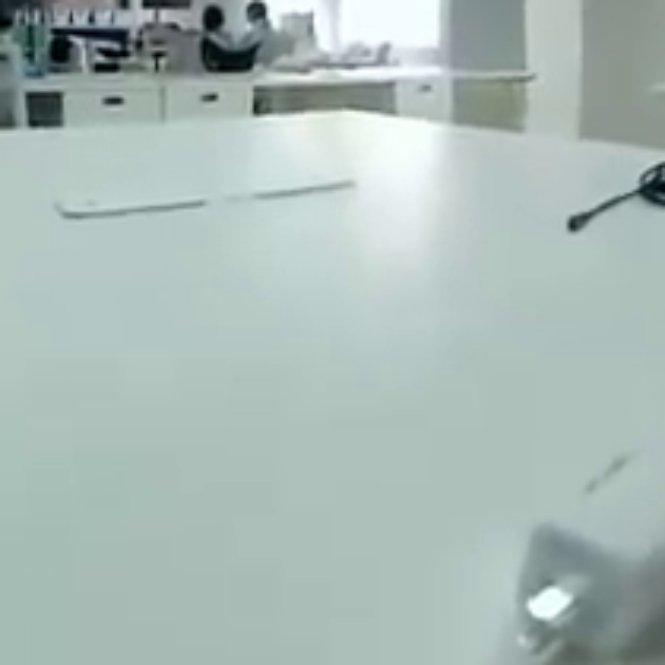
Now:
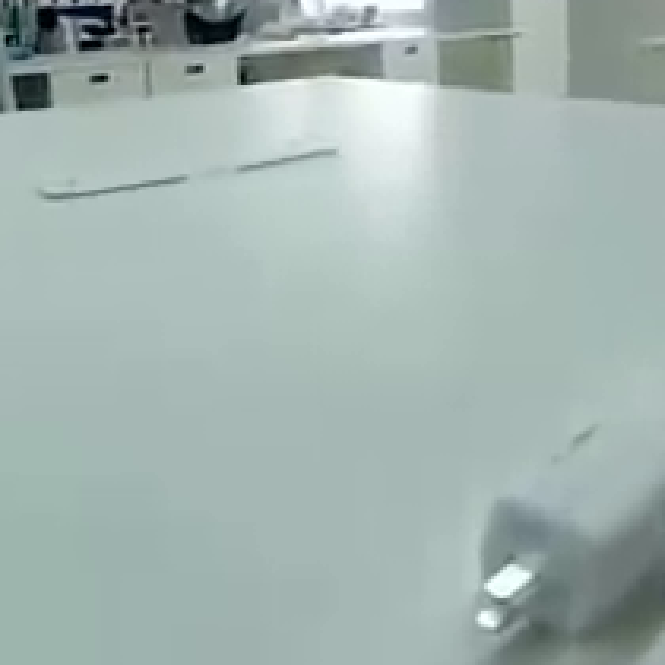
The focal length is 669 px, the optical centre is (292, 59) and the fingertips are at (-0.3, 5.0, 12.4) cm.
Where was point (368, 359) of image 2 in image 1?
[393, 388]
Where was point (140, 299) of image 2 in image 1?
[159, 320]
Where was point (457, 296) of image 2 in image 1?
[480, 329]
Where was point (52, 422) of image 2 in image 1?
[68, 439]
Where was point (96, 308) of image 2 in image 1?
[114, 327]
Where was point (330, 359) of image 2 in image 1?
[354, 387]
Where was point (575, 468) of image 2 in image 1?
[610, 494]
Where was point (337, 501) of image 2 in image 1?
[364, 527]
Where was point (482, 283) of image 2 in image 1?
[504, 318]
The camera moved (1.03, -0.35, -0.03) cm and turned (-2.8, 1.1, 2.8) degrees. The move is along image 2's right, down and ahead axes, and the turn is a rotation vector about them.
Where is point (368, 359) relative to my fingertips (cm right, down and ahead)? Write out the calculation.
Same point in image 1: (393, 388)
Lens distortion: too large to triangulate
Depth by eye ~ 25.5 cm
Right of the camera ~ 3.2 cm
Down from the camera ~ 12.4 cm
From the fingertips = (right, down, depth) - fingertips = (3.2, 12.4, 25.5) - (-0.3, 5.0, 12.4) = (3.5, 7.4, 13.1) cm
Would the fingertips close on that exact spot? no
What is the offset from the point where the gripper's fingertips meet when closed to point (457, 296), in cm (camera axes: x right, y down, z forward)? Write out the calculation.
Same point in image 1: (480, 329)
Lens distortion: too large to triangulate
Depth by eye ~ 31.1 cm
Right of the camera ~ 8.2 cm
Down from the camera ~ 11.8 cm
From the fingertips = (right, down, depth) - fingertips = (8.2, 11.8, 31.1) - (-0.3, 5.0, 12.4) = (8.5, 6.8, 18.7) cm
Would the fingertips close on that exact spot? no
